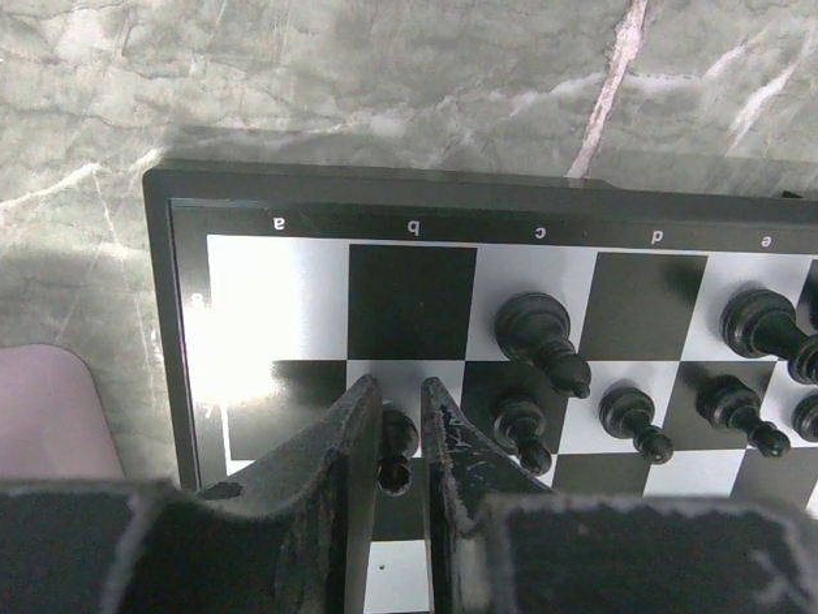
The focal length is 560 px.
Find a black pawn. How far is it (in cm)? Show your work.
Position in the image: (397, 445)
Opposite edges: (395, 496), (401, 412)
Size in pixels = √((401 - 395)² + (496 - 412)²) = 84 px
Physical size ≈ 2.3 cm
Distance = focal length × physical size / size in pixels = 560 × 2.3 / 84 = 15.3 cm
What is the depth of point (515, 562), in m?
0.032
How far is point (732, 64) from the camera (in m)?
0.147
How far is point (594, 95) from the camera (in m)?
0.146
